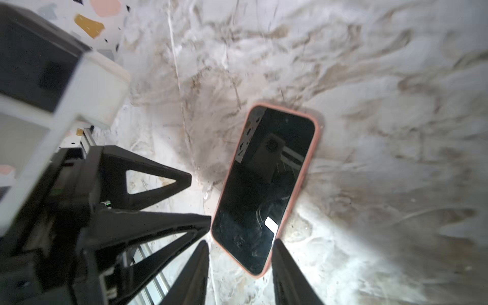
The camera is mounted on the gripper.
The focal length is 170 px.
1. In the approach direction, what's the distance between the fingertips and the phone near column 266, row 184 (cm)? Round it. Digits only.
7
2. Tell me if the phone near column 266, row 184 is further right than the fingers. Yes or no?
Yes.
